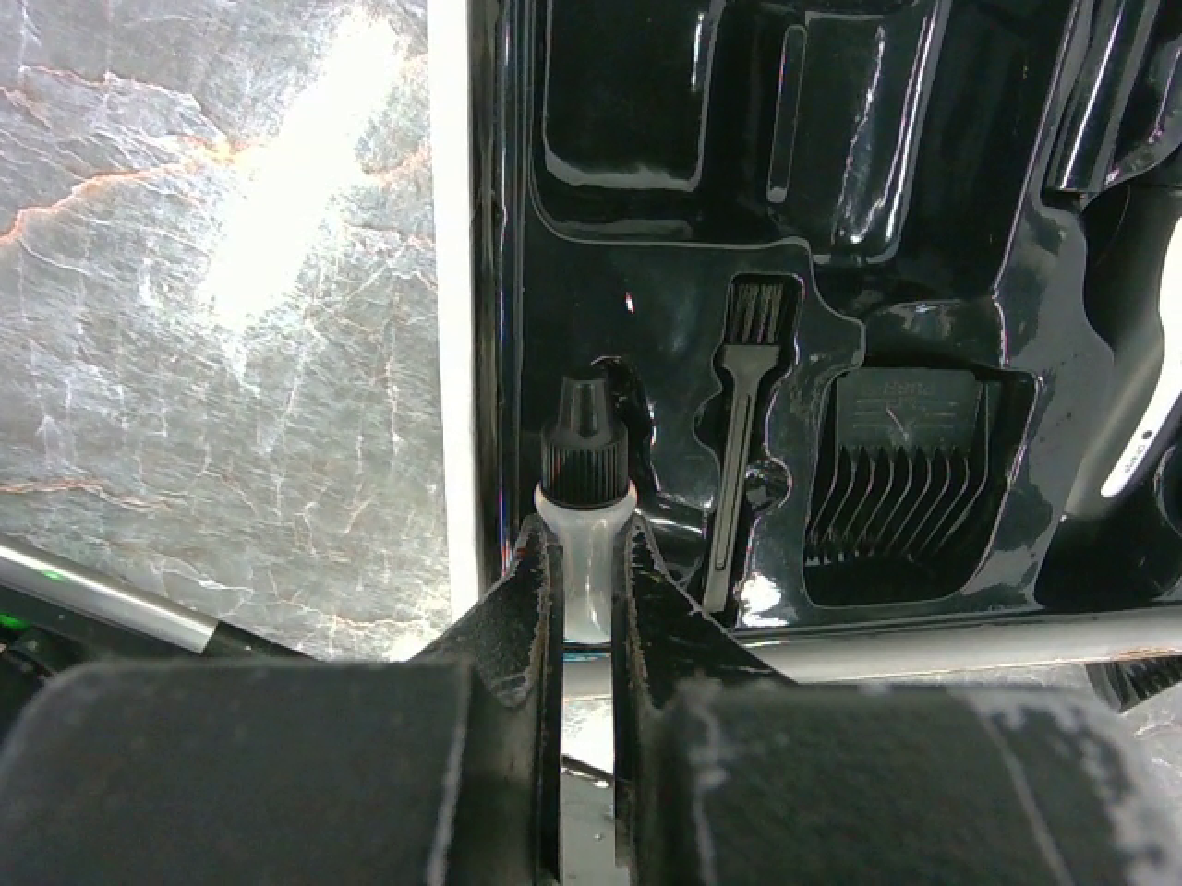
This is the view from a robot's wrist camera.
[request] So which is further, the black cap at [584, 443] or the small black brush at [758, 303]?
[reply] The small black brush.
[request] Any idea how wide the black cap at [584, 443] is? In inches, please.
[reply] Approx. 0.6 inches.
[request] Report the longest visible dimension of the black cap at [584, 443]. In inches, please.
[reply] Approx. 0.9 inches.
